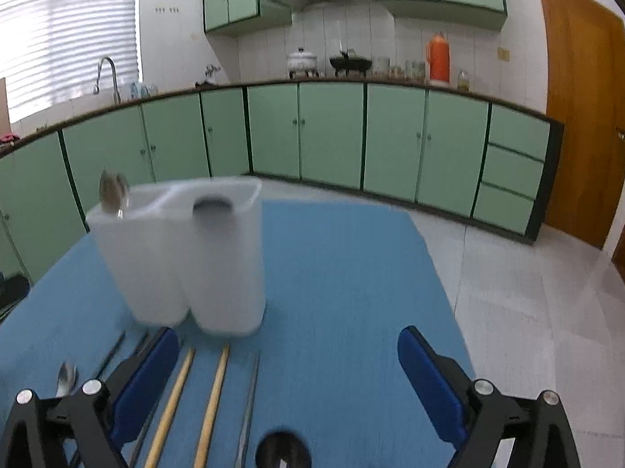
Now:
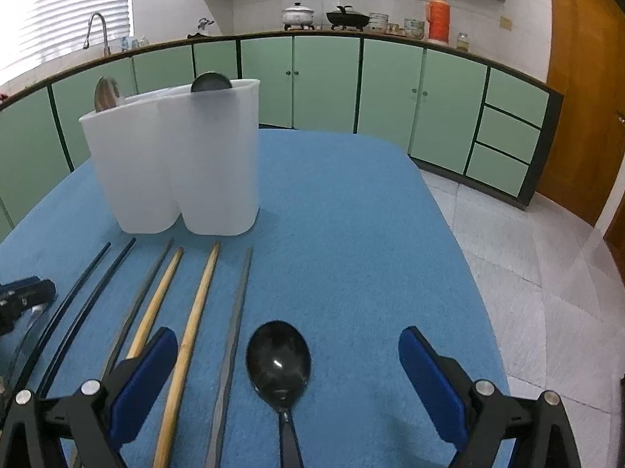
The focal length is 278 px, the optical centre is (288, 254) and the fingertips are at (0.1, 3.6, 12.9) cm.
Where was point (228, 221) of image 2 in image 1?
[237, 323]
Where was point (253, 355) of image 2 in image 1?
[262, 458]
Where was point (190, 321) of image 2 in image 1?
[206, 422]
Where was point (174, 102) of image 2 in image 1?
[179, 219]
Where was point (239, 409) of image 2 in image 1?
out of view
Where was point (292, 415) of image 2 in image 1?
out of view
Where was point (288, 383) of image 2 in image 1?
out of view
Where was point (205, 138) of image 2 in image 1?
[212, 255]
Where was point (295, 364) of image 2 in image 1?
out of view
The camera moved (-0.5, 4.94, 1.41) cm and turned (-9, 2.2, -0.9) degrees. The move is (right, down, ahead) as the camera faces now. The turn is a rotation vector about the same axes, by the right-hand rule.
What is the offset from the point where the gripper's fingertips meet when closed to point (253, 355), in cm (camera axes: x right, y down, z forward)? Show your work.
In image 1: (262, 458)
Lens distortion: too large to triangulate
Estimated depth ≈ 13.6 cm
Right of the camera ≈ -1.8 cm
Down from the camera ≈ 5.2 cm
From the fingertips = (right, down, depth) - fingertips = (-1.8, 5.2, 13.6) - (0.1, 3.6, 12.9) = (-1.9, 1.6, 0.7) cm
Would closing now pinch that exact spot? maybe
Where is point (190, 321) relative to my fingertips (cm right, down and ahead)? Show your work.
In image 1: (206, 422)
Lens distortion: too large to triangulate
Estimated depth ≈ 16.1 cm
Right of the camera ≈ -6.1 cm
Down from the camera ≈ 4.2 cm
From the fingertips = (right, down, depth) - fingertips = (-6.1, 4.2, 16.1) - (0.1, 3.6, 12.9) = (-6.2, 0.6, 3.2) cm
Would closing now pinch that exact spot? no
